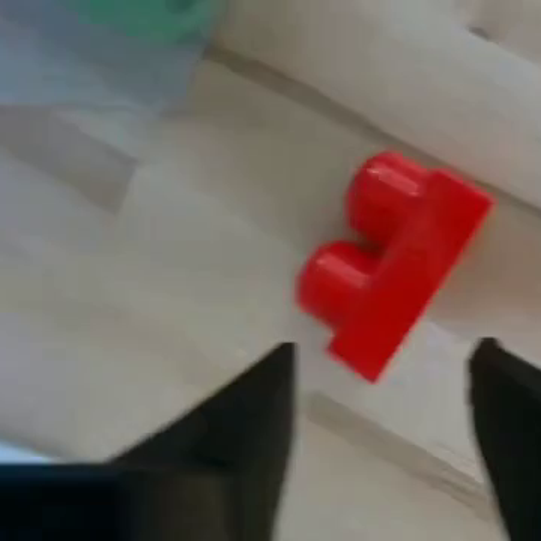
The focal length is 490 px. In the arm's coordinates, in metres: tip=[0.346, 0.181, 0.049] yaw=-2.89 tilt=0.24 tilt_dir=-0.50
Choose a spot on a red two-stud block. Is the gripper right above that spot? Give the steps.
Red two-stud block: at (391, 263)
Spot straight below the gripper: (386, 333)
Error right in the image ≈ 0.001 m
Error up in the image ≈ 0.018 m
Image right, in the arm's axes = (cos(yaw), sin(yaw)) = (cos(-2.89), sin(-2.89)) = (-0.969, -0.249)
Image up, in the arm's axes = (-sin(yaw), cos(yaw)) = (0.249, -0.969)
Move = error right × image right + error up × image up = 0.001 × (-0.969, -0.249) + 0.018 × (0.249, -0.969) = (0.004, -0.018) m
Target = tip + move = (0.346, 0.181) + (0.004, -0.018) = (0.350, 0.163) m
Length of the move = √(0.004² + (-0.018)²) = 0.018 m
Lined up (within 0.02 m)? 0.018 < 0.02, so yes
